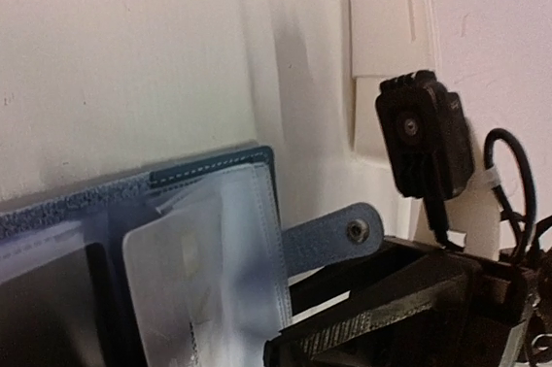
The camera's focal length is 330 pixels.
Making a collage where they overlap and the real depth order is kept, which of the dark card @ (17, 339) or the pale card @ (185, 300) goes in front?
the dark card
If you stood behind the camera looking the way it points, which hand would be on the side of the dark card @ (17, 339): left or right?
left
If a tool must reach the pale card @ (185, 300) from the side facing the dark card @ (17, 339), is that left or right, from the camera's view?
left
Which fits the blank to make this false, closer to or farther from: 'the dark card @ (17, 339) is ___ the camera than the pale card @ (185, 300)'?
farther from
